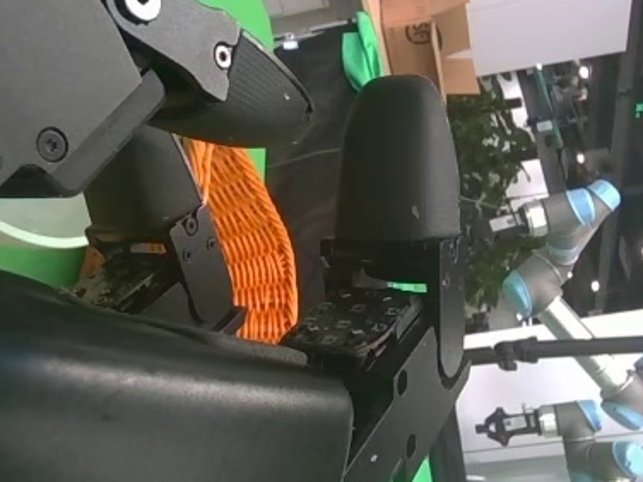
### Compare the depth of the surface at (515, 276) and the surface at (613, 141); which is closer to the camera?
The surface at (515, 276)

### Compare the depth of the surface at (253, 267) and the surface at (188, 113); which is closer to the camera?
The surface at (188, 113)

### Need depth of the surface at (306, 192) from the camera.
Approx. 120 centimetres

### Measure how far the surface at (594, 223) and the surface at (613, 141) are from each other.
Approx. 464 centimetres

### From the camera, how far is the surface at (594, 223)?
Approx. 134 centimetres

